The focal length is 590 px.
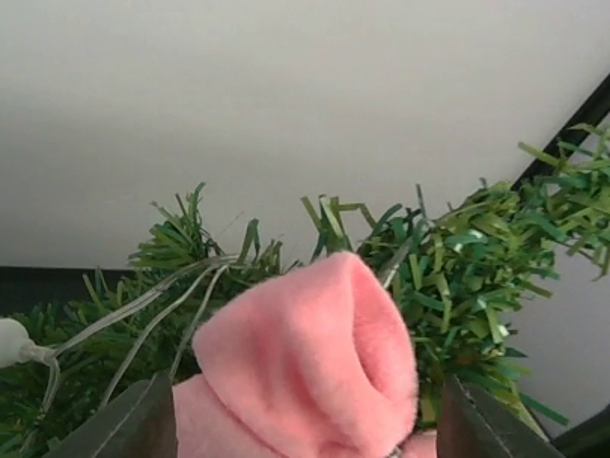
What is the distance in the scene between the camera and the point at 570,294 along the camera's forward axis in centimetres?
89.2

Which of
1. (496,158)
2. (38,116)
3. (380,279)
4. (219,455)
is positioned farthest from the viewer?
(496,158)

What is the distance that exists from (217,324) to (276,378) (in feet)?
0.059

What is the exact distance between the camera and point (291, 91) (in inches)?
23.68

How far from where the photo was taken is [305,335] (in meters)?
0.120

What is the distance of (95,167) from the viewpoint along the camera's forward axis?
563mm

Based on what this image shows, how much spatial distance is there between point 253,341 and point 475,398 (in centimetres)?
5.4

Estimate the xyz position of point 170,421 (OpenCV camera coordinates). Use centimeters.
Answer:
(-2.1, 3.0, 9.5)

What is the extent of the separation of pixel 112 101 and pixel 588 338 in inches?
28.86

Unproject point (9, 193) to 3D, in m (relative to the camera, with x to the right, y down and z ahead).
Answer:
(-0.271, -0.033, 0.540)

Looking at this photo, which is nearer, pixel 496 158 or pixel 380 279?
pixel 380 279

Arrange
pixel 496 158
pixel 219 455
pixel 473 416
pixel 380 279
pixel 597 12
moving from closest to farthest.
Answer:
1. pixel 473 416
2. pixel 219 455
3. pixel 380 279
4. pixel 597 12
5. pixel 496 158

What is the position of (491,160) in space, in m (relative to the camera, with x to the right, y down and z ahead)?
(0.272, -0.100, 0.857)

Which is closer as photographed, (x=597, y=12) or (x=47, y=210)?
(x=47, y=210)

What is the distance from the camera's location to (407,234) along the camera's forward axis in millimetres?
158

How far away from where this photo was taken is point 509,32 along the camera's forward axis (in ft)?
2.247

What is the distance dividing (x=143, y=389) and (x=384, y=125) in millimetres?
643

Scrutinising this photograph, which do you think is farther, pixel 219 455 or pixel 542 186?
pixel 542 186

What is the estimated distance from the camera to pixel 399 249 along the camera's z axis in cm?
15.5

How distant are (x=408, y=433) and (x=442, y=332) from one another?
2.8 cm

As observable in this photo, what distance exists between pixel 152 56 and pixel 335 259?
0.435 meters

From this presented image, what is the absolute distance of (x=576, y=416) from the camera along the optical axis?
870mm

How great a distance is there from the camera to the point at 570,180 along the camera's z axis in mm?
157
